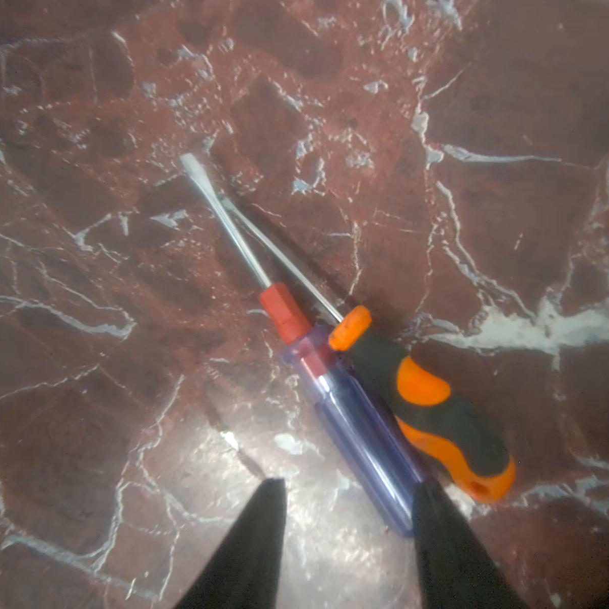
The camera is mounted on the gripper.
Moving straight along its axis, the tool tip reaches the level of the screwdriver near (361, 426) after 32 millimetres.
